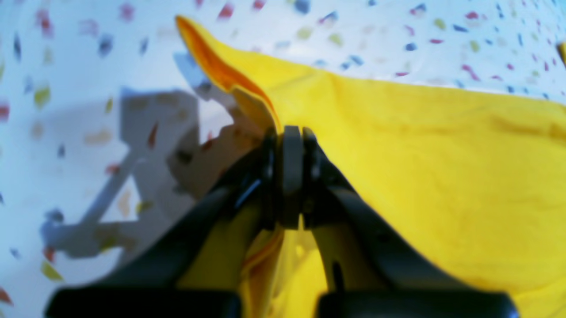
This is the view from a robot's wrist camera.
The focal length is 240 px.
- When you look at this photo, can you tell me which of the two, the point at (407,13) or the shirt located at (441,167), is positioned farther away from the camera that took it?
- The point at (407,13).
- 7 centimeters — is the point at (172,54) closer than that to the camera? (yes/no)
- No.
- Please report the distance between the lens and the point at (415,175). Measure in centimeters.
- Approx. 17.0 centimeters.
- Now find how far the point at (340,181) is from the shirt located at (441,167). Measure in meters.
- Approx. 0.131 meters.
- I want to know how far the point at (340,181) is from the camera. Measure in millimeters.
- Approx. 86 millimeters.
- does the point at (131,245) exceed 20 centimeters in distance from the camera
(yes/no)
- No.
